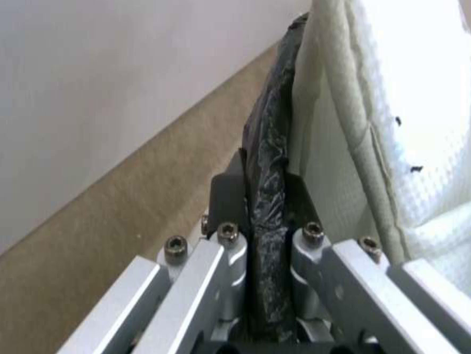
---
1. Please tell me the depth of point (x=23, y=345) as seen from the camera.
35.0 cm
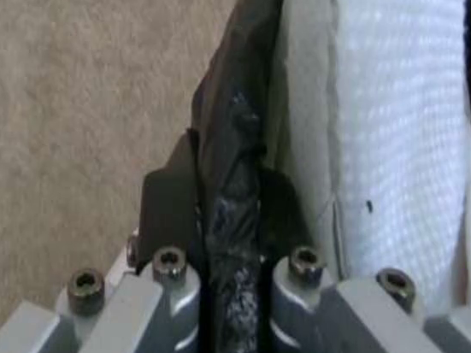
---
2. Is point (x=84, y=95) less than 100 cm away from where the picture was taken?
Yep
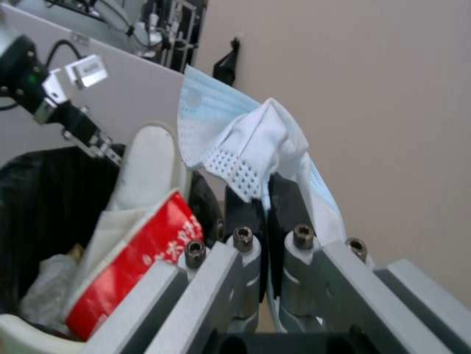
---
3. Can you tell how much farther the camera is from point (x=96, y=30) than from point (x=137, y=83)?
24.6 cm
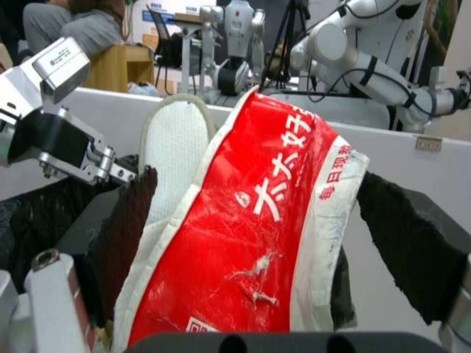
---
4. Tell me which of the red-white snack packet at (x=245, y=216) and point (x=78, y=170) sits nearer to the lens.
The red-white snack packet at (x=245, y=216)
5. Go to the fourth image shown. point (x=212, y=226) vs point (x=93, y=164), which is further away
Point (x=93, y=164)
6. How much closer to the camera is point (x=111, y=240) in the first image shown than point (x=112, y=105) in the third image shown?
31.1 cm
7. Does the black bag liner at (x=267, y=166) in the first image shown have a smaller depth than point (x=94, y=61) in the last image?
Yep
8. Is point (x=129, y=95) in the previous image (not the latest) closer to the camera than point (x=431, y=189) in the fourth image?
Nope
